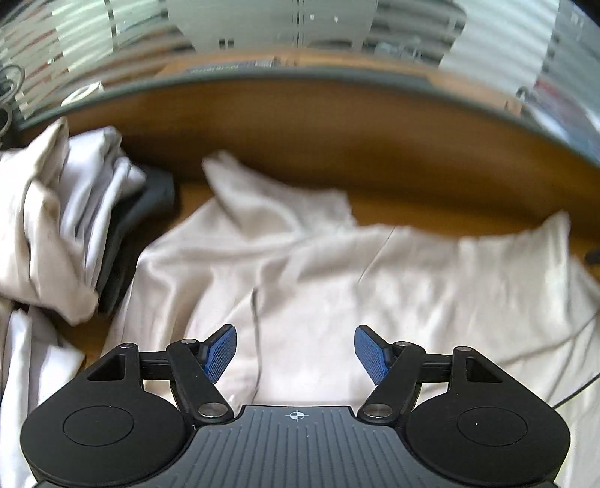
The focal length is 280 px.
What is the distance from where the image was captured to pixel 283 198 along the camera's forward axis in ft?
0.89

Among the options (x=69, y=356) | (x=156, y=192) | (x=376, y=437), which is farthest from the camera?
(x=156, y=192)

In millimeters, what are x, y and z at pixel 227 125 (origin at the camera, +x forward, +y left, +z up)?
(230, 66, 117)

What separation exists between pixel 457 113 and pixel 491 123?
1.67 inches

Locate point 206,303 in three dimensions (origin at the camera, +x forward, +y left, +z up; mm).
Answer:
(214, 75, -38)

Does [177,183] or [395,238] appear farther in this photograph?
[177,183]

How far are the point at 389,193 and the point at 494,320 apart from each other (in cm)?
16.5

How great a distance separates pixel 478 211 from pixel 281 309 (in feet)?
0.82

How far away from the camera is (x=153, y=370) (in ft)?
0.26

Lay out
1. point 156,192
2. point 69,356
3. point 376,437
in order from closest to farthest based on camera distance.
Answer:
point 376,437, point 69,356, point 156,192

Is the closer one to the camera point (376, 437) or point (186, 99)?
point (376, 437)

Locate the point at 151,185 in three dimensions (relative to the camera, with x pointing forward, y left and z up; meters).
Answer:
(0.245, 0.147, 0.069)

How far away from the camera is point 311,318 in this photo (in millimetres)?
201

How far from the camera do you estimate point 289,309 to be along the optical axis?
208mm

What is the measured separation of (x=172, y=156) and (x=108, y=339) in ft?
0.62

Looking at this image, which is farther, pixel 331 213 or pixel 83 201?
pixel 331 213

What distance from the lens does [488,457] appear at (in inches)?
1.38

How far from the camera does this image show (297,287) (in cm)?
21.8

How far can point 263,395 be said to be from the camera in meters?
0.17

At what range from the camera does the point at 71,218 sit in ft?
0.51

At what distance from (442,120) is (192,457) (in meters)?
0.28

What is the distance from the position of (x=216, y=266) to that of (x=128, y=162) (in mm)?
129

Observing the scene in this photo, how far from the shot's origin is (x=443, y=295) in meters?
0.21
